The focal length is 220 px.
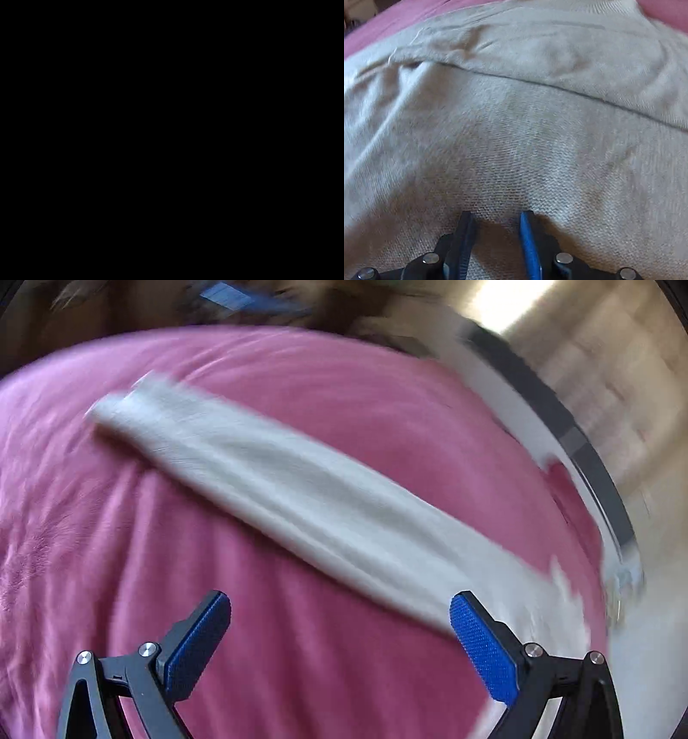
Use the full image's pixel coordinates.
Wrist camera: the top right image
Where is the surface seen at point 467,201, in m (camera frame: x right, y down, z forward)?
(-0.027, 0.035, 0.118)

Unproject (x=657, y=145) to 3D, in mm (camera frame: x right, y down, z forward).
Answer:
(97, 2, 124)

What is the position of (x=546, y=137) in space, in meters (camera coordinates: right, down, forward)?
(0.019, -0.001, 0.138)

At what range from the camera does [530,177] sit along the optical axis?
12.3 centimetres

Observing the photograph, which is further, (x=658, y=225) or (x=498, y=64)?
(x=498, y=64)

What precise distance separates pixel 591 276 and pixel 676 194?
83 millimetres

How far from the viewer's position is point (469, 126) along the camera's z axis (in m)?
0.15

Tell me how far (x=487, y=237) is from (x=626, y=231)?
75 millimetres

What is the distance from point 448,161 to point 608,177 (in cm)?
9.8

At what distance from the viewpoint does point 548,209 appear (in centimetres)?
11.1

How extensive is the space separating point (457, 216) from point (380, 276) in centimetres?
5.9

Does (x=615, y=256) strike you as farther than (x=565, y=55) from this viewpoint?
No

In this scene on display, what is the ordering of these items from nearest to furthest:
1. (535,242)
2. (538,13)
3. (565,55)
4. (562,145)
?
(535,242)
(562,145)
(565,55)
(538,13)

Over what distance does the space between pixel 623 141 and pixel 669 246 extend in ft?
0.24

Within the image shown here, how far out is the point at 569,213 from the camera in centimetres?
10.7

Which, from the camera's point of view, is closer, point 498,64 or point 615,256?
point 615,256

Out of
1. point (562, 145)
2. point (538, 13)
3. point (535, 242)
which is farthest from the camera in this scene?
point (538, 13)

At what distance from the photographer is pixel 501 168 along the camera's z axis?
128 millimetres

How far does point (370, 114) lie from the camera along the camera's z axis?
0.576 ft

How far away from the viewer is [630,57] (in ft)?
0.58

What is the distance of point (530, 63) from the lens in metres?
0.18

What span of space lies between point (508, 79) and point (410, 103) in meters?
0.09

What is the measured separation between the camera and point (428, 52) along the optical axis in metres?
0.22
